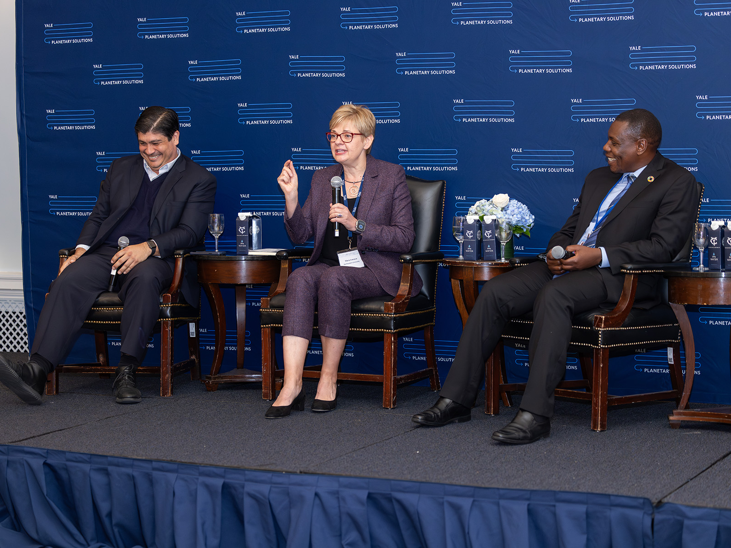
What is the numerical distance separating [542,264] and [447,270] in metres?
0.88

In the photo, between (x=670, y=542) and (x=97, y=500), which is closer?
(x=670, y=542)

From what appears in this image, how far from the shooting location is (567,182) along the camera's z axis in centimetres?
391

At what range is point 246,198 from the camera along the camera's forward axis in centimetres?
457

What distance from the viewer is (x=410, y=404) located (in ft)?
11.9

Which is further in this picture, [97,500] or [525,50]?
[525,50]

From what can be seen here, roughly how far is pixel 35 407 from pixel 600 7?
3.19 metres

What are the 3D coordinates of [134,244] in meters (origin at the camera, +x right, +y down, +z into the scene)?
(-1.16, -0.15, 4.02)

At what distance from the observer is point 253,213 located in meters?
4.56

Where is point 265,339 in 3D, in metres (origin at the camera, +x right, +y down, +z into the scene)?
(-0.46, 0.30, 3.68)

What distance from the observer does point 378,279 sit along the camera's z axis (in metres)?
3.53

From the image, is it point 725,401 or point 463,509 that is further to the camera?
point 725,401

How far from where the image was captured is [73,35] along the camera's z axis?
191 inches

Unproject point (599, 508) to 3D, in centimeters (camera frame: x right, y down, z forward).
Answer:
(63, 63, 216)

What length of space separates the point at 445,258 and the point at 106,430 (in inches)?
67.7

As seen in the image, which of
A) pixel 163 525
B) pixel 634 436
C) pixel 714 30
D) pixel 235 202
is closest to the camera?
pixel 163 525

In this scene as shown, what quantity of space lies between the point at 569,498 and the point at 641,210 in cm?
148

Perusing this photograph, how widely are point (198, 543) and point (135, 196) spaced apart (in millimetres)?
2166

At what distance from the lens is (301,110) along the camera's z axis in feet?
14.5

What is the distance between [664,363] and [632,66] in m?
1.42

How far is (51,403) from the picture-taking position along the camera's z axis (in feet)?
12.1

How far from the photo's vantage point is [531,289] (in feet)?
10.7

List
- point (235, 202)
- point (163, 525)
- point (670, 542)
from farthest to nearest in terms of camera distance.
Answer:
point (235, 202), point (163, 525), point (670, 542)
